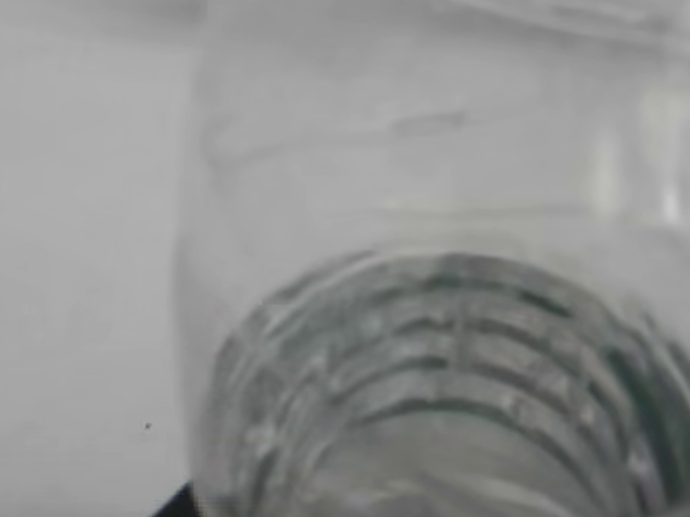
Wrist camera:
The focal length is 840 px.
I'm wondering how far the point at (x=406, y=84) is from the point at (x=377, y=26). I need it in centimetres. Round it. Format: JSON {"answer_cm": 5}
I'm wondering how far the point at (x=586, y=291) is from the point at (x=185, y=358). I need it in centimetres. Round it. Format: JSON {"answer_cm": 11}
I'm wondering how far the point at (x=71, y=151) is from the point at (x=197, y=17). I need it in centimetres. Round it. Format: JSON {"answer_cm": 12}
